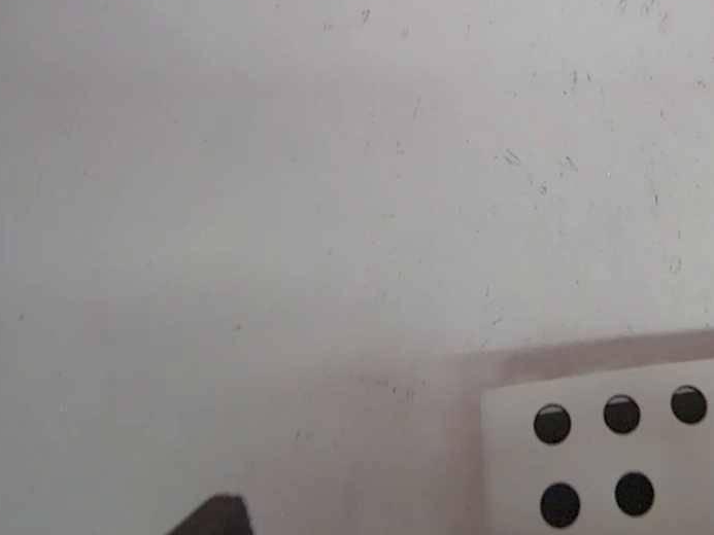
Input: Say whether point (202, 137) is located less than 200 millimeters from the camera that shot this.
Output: No
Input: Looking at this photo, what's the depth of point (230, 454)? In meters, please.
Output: 0.187 meters
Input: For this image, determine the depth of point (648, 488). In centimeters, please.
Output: 15.3 centimeters
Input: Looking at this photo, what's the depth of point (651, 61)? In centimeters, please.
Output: 21.2 centimeters
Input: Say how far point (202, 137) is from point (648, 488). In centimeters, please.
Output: 16.7 centimeters
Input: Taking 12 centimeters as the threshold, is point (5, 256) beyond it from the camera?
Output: Yes
